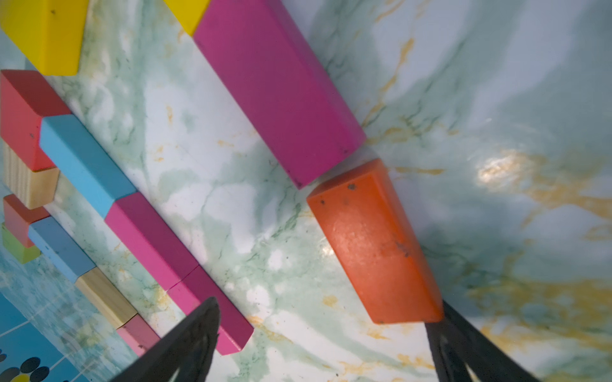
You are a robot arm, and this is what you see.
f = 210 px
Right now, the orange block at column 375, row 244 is 1.7 in from the gripper tips.
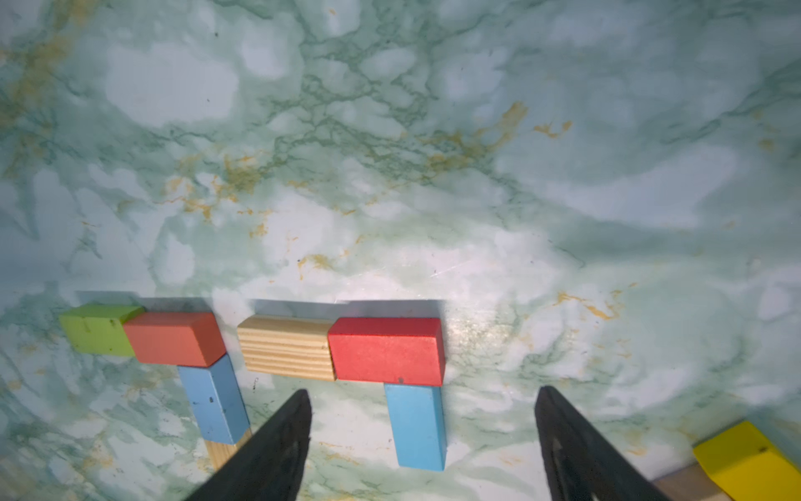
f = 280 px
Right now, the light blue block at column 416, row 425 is 2.9 in from the gripper tips.
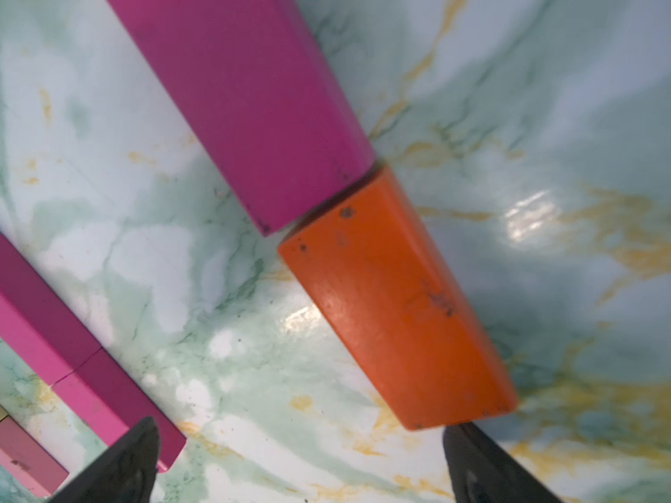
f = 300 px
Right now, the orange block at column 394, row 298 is 2.2 in from the gripper tips.
